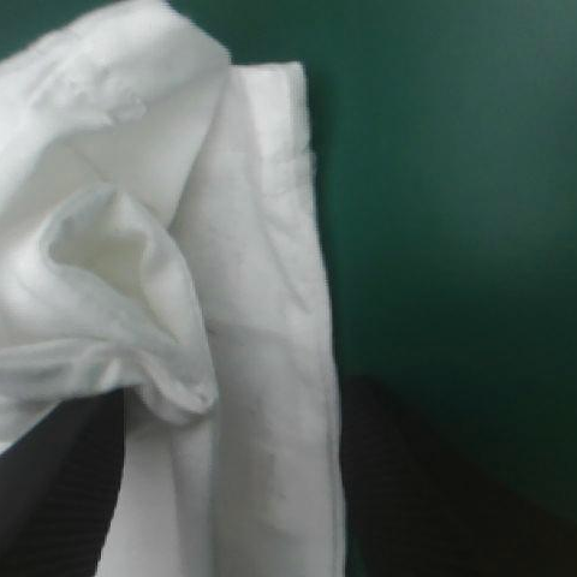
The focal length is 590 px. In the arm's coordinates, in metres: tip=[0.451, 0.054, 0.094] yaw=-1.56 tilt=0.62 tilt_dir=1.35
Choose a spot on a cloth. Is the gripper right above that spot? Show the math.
Cloth: pixel (85, 222)
Spot straight below the gripper: (259, 398)
Offset right in the image: about -0.024 m
Offset up in the image: about 0.040 m
Image right, in the arm's axes = (cos(yaw), sin(yaw)) = (cos(-1.56), sin(-1.56)) = (0.011, -1.000)
Image up, in the arm's axes = (-sin(yaw), cos(yaw)) = (1.000, 0.011)
Move = offset right * image right + offset up * image up = -0.024 * (0.011, -1.000) + 0.040 * (1.000, 0.011) = (0.040, 0.024) m
Goal = tip + move = (0.451, 0.054) + (0.040, 0.024) = (0.491, 0.078) m
Length of the move = sqrt(0.040^2 + 0.024^2) = 0.047 m
Lined up (within 0.02 m)? 0.047 >= 0.02, so no
